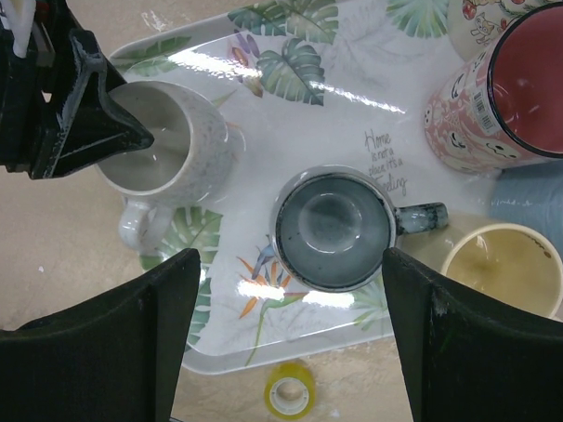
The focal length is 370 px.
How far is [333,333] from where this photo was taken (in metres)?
0.331

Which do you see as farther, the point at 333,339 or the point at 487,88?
the point at 333,339

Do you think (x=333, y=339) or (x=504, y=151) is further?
(x=333, y=339)

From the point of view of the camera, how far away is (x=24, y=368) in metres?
0.054

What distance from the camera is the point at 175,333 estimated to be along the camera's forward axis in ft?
0.392

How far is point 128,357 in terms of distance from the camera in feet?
0.284

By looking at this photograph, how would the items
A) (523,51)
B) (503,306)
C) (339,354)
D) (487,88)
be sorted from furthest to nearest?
(339,354)
(523,51)
(487,88)
(503,306)

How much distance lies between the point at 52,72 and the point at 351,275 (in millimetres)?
216

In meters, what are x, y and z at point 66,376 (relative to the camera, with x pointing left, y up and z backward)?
(0.037, -0.029, -0.063)

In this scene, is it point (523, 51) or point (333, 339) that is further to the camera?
point (333, 339)

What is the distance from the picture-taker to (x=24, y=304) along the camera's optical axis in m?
0.364

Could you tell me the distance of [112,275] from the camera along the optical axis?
0.355 m

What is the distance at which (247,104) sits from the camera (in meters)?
0.330

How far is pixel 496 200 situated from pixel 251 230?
0.710ft

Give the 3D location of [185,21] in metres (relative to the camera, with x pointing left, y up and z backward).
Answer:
(0.088, 0.173, -0.337)

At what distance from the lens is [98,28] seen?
344mm

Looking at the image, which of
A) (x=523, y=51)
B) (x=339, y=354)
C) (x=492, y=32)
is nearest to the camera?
(x=523, y=51)

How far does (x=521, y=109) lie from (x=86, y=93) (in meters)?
0.311

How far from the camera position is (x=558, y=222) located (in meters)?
0.236

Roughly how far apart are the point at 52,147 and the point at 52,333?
162 millimetres

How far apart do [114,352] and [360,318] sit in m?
0.282

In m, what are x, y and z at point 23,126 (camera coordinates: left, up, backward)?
(0.130, 0.042, -0.187)

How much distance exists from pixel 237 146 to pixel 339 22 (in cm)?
14.1
